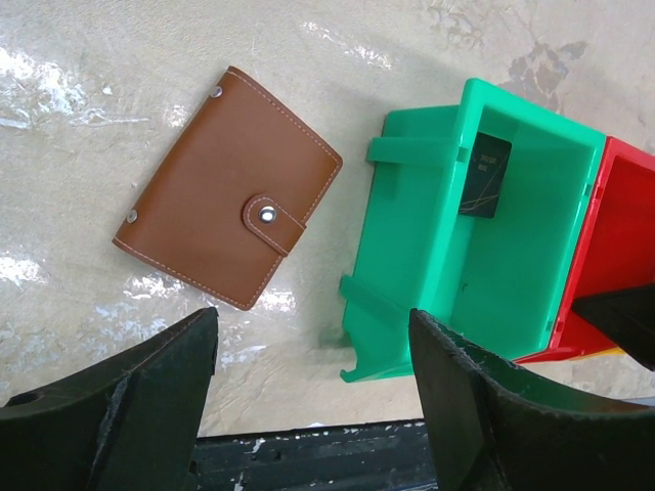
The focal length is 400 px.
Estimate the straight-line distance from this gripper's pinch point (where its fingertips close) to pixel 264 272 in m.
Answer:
0.080

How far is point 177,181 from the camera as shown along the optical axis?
19.0cm

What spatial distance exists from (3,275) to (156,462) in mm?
144

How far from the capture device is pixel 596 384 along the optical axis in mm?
475

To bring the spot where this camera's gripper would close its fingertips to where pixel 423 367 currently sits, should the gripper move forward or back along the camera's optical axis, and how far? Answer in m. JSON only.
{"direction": "back", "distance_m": 0.026}

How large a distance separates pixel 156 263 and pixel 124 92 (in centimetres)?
8.2

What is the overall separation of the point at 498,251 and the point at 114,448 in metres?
0.270

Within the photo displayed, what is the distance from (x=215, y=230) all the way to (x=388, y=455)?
0.241m

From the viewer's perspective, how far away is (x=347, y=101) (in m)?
0.240

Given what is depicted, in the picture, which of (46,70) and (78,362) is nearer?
(46,70)

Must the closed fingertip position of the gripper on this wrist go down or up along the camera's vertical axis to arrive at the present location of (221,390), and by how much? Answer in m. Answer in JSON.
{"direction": "down", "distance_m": 0.063}

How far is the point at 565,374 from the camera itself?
1.430 ft

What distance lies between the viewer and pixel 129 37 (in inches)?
7.14

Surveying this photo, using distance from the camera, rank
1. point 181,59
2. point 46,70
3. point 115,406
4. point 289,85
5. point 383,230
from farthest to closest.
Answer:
point 383,230, point 289,85, point 181,59, point 46,70, point 115,406

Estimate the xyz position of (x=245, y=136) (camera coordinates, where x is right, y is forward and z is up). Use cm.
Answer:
(-4.5, 20.0, 5.6)

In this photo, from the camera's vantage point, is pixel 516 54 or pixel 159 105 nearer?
pixel 159 105

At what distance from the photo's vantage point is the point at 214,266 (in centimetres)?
20.7

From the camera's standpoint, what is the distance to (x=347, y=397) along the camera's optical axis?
295 millimetres

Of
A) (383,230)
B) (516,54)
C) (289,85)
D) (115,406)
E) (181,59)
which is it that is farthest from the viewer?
(516,54)

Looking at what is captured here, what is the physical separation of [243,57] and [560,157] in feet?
0.655

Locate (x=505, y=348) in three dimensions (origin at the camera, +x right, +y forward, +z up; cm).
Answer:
(12.0, 27.8, -7.0)

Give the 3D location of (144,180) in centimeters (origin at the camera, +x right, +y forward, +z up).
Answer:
(-9.5, 19.8, 3.4)

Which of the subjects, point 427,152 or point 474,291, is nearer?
point 427,152

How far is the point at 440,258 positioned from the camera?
0.203 metres

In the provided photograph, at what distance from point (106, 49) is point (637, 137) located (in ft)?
1.514

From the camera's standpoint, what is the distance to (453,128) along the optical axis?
19.0 centimetres

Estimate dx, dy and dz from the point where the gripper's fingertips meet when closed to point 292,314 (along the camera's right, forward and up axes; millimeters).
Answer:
(-19, 108, -18)
